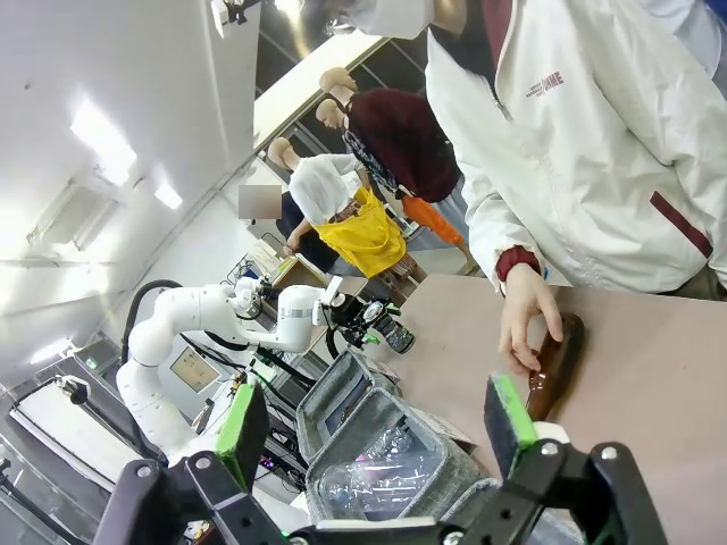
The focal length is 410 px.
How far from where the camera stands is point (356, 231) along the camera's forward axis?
96.33 inches

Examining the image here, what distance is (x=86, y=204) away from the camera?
256.4 centimetres

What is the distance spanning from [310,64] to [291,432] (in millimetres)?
4077

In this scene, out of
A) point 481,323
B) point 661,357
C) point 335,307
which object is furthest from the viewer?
point 335,307

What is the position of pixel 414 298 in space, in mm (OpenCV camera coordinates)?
(141, 47, 1171)

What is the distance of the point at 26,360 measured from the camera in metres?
3.181

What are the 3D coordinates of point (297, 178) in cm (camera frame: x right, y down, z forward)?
(-39.7, -60.3, 235.1)

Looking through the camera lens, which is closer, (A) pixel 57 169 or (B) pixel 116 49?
(B) pixel 116 49

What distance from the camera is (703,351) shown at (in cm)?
34.2

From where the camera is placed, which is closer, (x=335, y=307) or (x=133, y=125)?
(x=335, y=307)

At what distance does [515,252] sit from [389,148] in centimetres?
150.6

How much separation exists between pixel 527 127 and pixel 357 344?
674mm

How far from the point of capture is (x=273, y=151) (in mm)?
2476

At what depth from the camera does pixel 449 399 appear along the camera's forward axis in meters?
0.694

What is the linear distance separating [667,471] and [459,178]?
186.8 centimetres

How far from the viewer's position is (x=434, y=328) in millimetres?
934

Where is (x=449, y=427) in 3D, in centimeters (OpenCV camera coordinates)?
(13.0, 22.4, 59.7)

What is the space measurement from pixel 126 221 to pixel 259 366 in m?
2.200

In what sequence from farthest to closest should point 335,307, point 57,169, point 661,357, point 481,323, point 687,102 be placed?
1. point 57,169
2. point 335,307
3. point 481,323
4. point 661,357
5. point 687,102

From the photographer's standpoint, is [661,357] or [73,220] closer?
[661,357]

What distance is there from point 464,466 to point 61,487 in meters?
3.602

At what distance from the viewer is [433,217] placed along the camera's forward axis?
2.341 metres

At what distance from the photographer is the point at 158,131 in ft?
9.151
